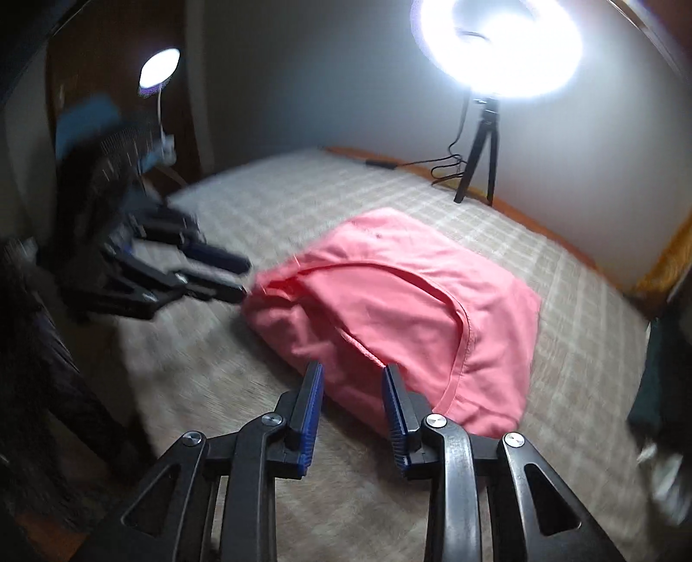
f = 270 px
- If I'm looking through this camera, how far away is the point at x=327, y=461? Measure in m. Roughly is fine.
- 0.16 metres.
- Depth of the point at x=343, y=360 from the viewer? Measure in m. Roughly is fine.
- 0.19 metres.
- nearer the camera? the point at x=364, y=461 or the point at x=445, y=163
- The point at x=364, y=461.
